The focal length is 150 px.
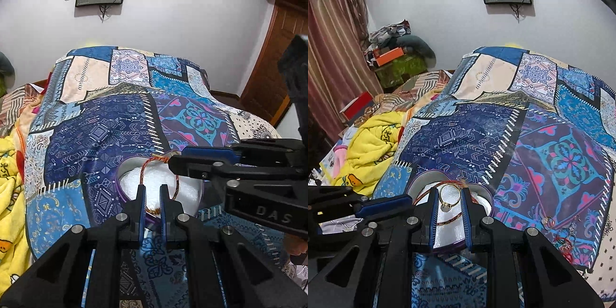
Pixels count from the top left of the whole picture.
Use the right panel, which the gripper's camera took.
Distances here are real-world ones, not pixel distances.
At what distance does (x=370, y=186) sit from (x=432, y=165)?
0.262 metres

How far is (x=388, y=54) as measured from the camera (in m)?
1.034

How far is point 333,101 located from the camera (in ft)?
3.445

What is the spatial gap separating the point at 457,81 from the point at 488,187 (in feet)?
1.387

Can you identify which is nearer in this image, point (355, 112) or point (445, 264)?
point (445, 264)

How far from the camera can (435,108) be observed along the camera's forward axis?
36.3 cm

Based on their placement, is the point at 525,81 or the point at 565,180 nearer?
the point at 565,180

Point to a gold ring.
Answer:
(449,197)

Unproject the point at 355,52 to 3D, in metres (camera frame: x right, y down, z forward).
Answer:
(-1.176, -1.197, 1.040)

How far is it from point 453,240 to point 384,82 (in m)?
1.773

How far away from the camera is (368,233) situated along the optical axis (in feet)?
0.187

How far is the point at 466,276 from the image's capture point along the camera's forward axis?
4.51 inches

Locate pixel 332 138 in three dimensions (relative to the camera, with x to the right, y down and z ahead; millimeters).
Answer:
(-1382, -176, 1102)

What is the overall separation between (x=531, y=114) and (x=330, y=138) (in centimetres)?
174.5

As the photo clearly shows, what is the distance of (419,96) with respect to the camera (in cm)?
82.2

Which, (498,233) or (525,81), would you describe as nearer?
(498,233)

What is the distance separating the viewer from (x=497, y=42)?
102.2 cm

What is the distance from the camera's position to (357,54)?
1.063m
